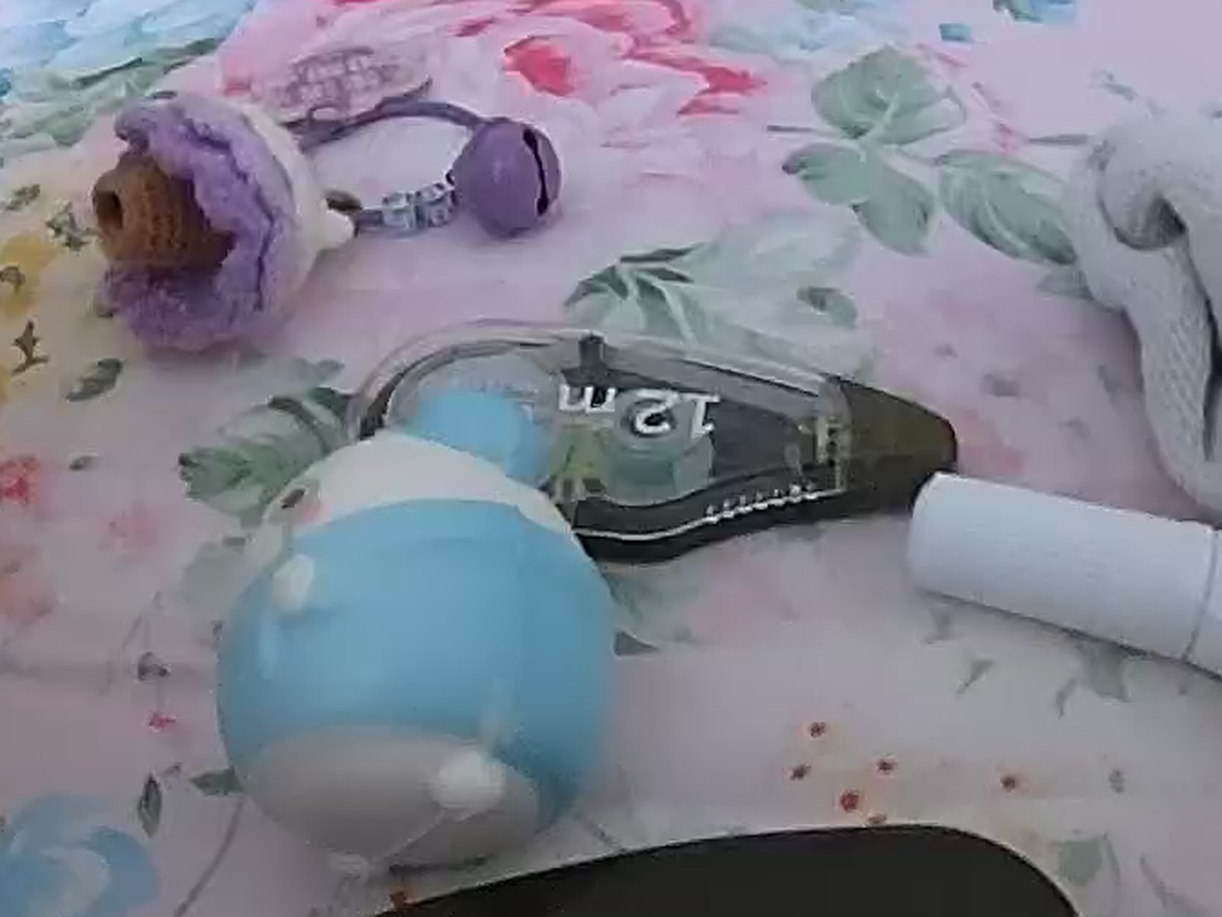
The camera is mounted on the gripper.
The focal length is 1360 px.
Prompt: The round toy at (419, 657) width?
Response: Just about 1.7 in.

